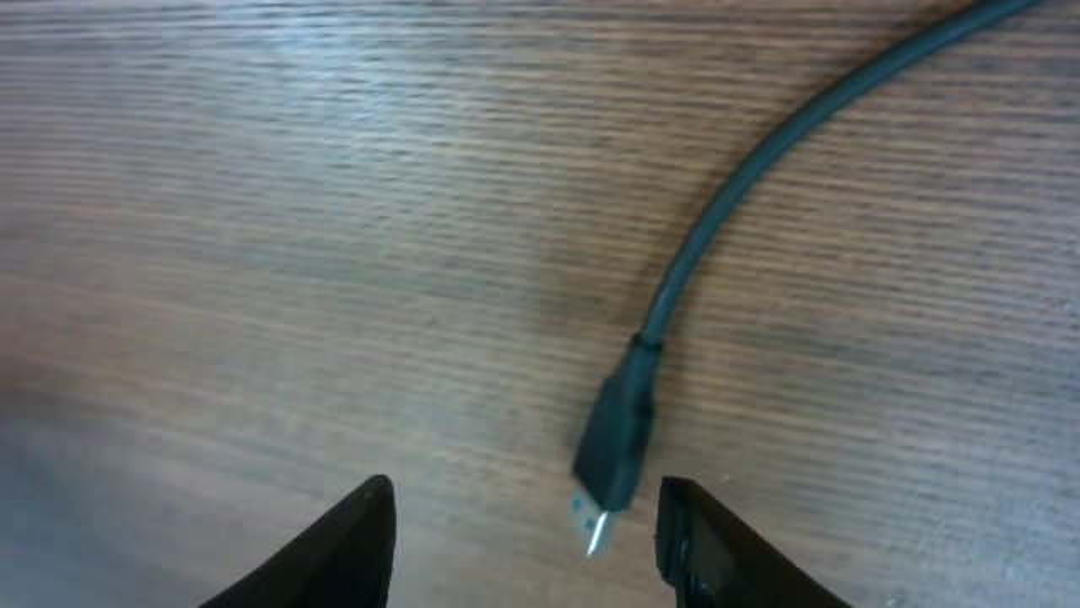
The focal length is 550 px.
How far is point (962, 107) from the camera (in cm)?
8.4
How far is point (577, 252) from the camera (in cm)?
11.0
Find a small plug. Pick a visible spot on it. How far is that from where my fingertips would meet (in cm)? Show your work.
Where the fingertips would meet: at (533, 503), depth: about 9.5 cm
Small plug: at (610, 458), depth: about 12.0 cm
Forward = object depth - fingertip depth = 12.0 - 9.5 = 2.5 cm
Right of the fingertips: about 1.7 cm
Down from the fingertips: about -0.1 cm
Total distance = sqrt(forward^2 + right^2 + down^2) = sqrt(2.5^2 + 1.7^2 + (-0.1)^2) = 3.0 cm
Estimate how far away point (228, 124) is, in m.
0.122
